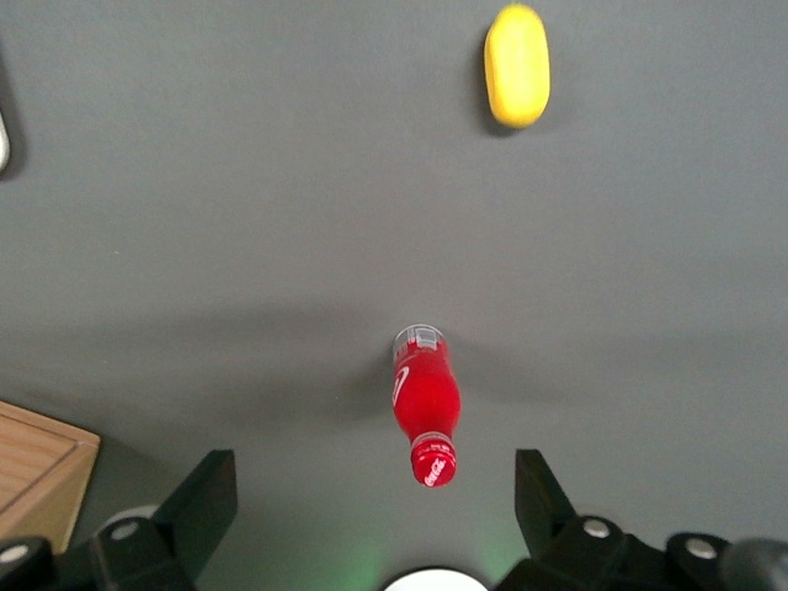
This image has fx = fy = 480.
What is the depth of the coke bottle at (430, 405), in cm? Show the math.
True span ≈ 4.9 cm
Edges: (393, 405), (461, 405)
Apparent span = 461 - 393 = 68 px
Depth = focal length * true span / apparent span = 480 * 4.9 / 68 = 34.6 cm
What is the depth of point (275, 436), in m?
0.47
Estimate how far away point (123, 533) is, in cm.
9.5
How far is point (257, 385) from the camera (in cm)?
45.8
